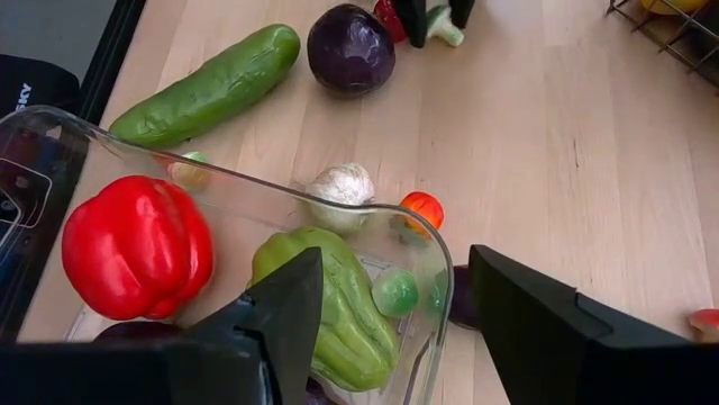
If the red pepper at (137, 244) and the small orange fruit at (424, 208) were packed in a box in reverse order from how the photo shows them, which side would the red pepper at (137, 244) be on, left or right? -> right
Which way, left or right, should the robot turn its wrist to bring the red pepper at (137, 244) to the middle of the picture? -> left
